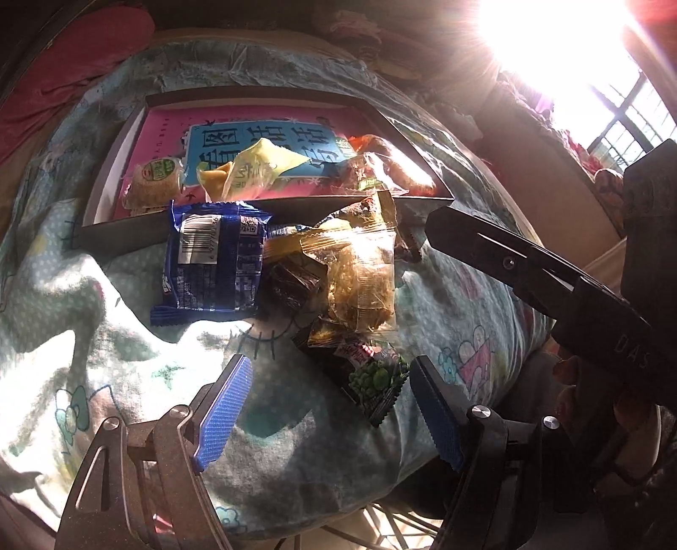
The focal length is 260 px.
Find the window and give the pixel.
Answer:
[558, 42]

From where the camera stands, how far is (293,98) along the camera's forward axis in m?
0.28

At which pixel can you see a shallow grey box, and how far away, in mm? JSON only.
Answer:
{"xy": [114, 236], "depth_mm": 116}

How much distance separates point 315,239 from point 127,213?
14.8 centimetres

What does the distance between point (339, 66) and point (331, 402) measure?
28.66 inches

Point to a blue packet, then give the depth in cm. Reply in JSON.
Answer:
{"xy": [213, 262], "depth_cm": 12.7}

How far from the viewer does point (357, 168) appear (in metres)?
0.20

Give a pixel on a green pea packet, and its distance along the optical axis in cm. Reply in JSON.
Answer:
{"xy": [372, 380], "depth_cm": 13.9}

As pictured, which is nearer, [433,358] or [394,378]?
[394,378]

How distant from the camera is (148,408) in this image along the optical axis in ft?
0.30

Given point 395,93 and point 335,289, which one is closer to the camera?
point 335,289

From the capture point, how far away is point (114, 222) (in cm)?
10.9

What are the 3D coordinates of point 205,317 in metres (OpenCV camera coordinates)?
(-0.071, 0.015, 0.132)

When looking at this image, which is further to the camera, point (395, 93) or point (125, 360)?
point (395, 93)

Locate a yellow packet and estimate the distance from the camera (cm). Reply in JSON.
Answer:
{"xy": [253, 169], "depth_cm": 15.1}

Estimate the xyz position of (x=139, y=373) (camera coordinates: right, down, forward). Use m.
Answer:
(-0.092, 0.039, 0.094)

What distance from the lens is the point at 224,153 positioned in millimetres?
204

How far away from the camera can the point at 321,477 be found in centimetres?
12.6

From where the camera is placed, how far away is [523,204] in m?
1.23

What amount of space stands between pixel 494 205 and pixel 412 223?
0.773ft

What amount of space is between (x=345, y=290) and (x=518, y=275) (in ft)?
0.27

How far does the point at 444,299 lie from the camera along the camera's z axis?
0.21 m
